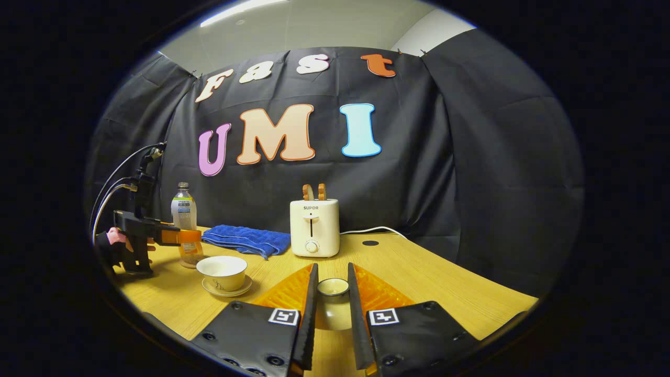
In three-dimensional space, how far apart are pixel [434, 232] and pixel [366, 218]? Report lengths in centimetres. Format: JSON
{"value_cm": 31.3}
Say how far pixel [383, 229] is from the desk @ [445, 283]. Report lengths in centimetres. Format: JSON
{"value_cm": 45.8}
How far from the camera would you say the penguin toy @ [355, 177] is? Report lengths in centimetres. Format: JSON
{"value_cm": null}
